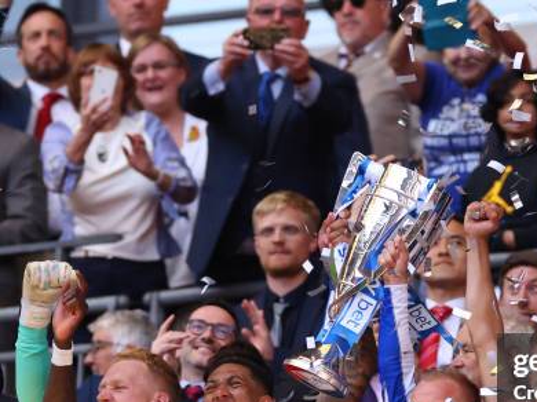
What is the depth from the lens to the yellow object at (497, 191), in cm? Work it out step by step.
Edge pixels: (506, 165), (506, 213)
Real span across the view ≈ 22.5 cm
Span in the image = 213 - 165 = 48 px
Focal length ≈ 4310 px
Distance from the camera = focal length × real span / span in the image = 4310 × 22.5 / 48 = 2020.3 cm
